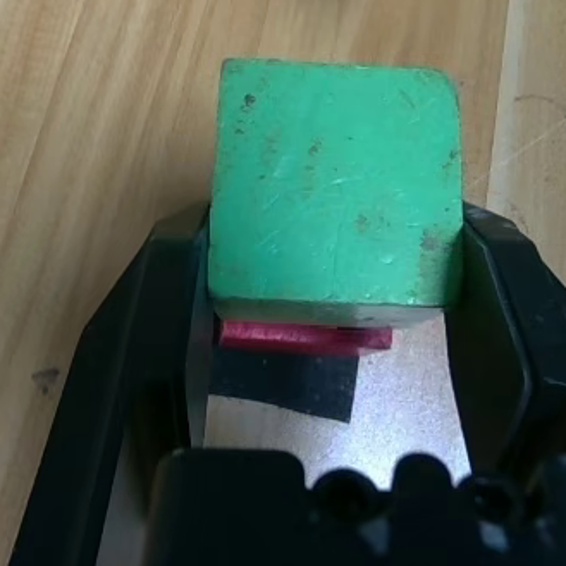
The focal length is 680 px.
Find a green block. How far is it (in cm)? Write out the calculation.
Position in the image: (338, 172)
Opposite edges: (213, 187), (461, 201)
Apparent span = √((461 - 213)² + (201 - 187)²) = 248 px
Physical span ≈ 3.9 cm
Distance = focal length × physical span / apparent span = 680 × 3.9 / 248 = 10.7 cm
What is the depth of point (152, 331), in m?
0.085
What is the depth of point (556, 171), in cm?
21.9
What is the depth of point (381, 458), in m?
0.189
